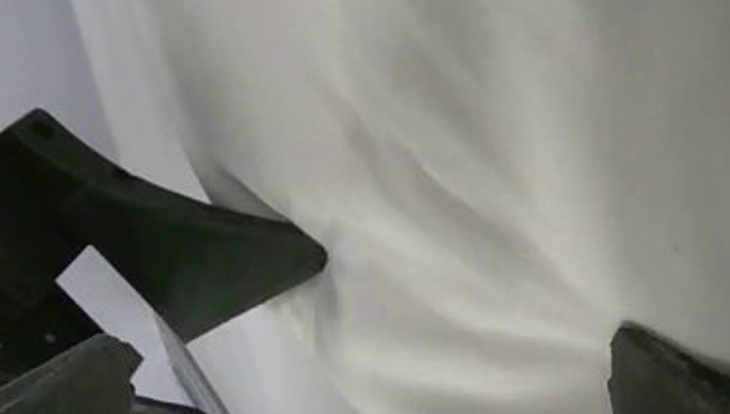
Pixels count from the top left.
Depth to the spot at (112,351), please. Answer in a sentence.
Answer: The distance from the camera to the spot at (112,351) is 5.2 inches.
Please give distance of the spot at (407,332) from the cloth at (514,73). Reply in plain English.
Answer: Straight-line distance, the spot at (407,332) to the cloth at (514,73): 3.8 inches.
For this image, determine the depth of the spot at (407,332). Answer in a sentence.
Answer: In camera coordinates, the spot at (407,332) has a depth of 8.6 inches.
Next: the spot at (462,23) or the spot at (405,196), which is closer to the camera? Answer in a sentence.
Answer: Of the spot at (462,23) and the spot at (405,196), the shallower in depth is the spot at (462,23).
